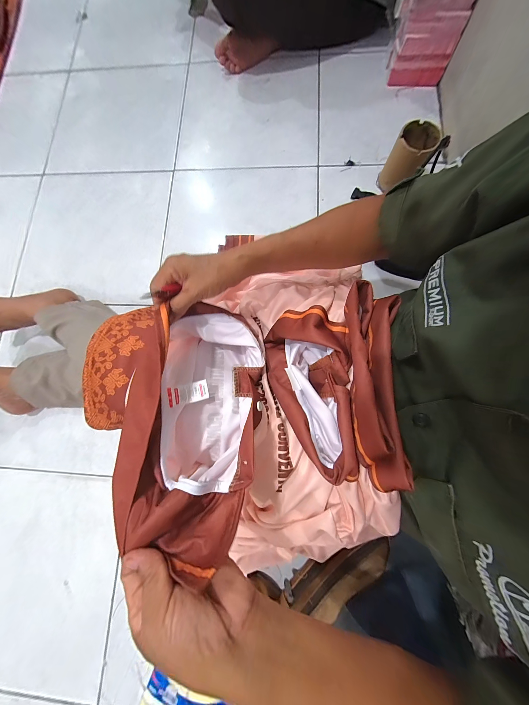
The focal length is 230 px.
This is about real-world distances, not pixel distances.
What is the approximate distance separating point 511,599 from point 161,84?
3.637 feet

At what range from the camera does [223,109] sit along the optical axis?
2.090 ft

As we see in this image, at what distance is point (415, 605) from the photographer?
0.981 ft

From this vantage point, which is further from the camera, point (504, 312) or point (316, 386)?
point (316, 386)

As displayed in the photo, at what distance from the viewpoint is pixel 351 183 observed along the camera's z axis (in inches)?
23.03

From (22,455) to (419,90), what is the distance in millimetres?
1268

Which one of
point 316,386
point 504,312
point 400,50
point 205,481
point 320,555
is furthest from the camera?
point 400,50

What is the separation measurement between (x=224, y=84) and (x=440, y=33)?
0.518 metres

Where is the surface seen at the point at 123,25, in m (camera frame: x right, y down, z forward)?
(-0.448, -1.038, 0.717)

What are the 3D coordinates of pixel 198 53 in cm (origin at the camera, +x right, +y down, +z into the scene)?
(-20.1, -90.8, 68.6)

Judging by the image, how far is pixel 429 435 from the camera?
0.209 metres

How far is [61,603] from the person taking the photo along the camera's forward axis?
17.30 inches

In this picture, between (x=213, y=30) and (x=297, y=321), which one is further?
(x=213, y=30)

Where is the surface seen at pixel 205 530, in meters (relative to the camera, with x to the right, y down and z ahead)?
(-0.056, 0.167, 0.212)

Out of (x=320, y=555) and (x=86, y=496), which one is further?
(x=86, y=496)

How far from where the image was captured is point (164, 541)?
20.5cm

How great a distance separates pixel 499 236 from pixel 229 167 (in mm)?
691

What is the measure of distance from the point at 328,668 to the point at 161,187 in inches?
34.89

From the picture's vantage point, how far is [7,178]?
640 mm

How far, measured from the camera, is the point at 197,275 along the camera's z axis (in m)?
0.275

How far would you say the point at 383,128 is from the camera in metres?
0.604

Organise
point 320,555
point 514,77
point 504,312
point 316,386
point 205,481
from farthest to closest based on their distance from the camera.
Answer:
1. point 514,77
2. point 320,555
3. point 316,386
4. point 205,481
5. point 504,312

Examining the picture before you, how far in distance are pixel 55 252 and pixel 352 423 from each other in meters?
0.813
